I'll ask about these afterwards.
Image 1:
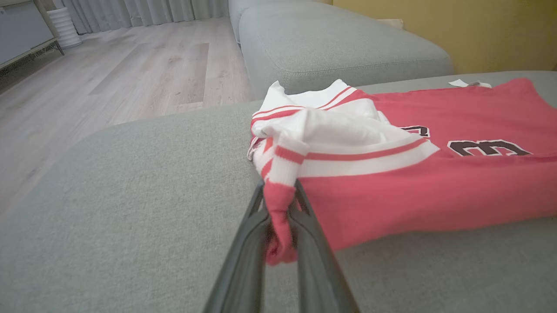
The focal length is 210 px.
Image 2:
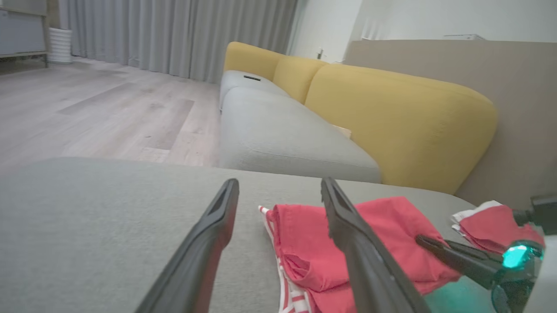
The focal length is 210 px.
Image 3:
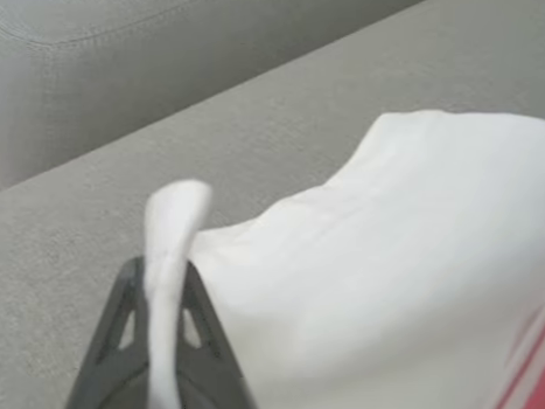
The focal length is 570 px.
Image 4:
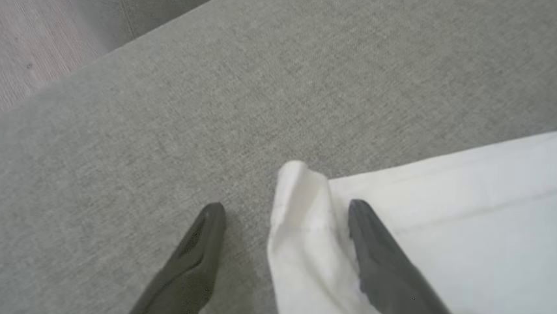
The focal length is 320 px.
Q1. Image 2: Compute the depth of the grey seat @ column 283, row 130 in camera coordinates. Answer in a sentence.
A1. The grey seat @ column 283, row 130 lies at roughly 76.7 centimeters from the camera.

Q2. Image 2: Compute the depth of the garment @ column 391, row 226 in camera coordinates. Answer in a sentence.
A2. The range from the camera to the garment @ column 391, row 226 is 26.8 centimeters.

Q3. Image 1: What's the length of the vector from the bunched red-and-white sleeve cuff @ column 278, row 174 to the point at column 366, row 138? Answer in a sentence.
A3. The straight-line distance between the bunched red-and-white sleeve cuff @ column 278, row 174 and the point at column 366, row 138 is 6.9 centimeters.

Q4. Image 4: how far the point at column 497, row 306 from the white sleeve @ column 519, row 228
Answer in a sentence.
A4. The estimated distance from the white sleeve @ column 519, row 228 to the point at column 497, row 306 is 2.5 centimeters.

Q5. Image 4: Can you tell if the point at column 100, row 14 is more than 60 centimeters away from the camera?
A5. no

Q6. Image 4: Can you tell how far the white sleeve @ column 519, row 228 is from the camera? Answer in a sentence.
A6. The white sleeve @ column 519, row 228 lies at roughly 9.4 centimeters from the camera.

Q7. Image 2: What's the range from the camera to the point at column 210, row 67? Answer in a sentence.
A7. In camera coordinates, the point at column 210, row 67 has a depth of 334.9 centimeters.

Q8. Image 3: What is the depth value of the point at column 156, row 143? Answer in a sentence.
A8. From the lens, the point at column 156, row 143 is about 32.7 centimeters away.

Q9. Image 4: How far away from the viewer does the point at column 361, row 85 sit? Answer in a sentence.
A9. The camera sees the point at column 361, row 85 at a depth of 12.2 centimeters.

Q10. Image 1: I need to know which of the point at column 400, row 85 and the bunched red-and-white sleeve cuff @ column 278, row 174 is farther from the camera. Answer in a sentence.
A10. Checking the point at column 400, row 85 against the bunched red-and-white sleeve cuff @ column 278, row 174, the farther from the camera turns out to be the point at column 400, row 85.

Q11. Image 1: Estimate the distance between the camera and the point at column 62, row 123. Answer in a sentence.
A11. The estimated depth of the point at column 62, row 123 from the camera is 103.6 centimeters.

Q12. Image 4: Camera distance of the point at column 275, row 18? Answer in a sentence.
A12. The point at column 275, row 18 lies at roughly 14.4 centimeters from the camera.

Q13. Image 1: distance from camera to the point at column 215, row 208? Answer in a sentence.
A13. The distance between the camera and the point at column 215, row 208 comes out to 18.6 centimeters.

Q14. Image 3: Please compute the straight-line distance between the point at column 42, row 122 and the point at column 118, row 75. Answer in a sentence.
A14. distance from the point at column 42, row 122 to the point at column 118, row 75 is roughly 7.7 centimeters

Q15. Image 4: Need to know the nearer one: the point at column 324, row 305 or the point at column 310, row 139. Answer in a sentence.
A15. In the comparison between the point at column 324, row 305 and the point at column 310, row 139, the closer to the camera is the point at column 324, row 305.

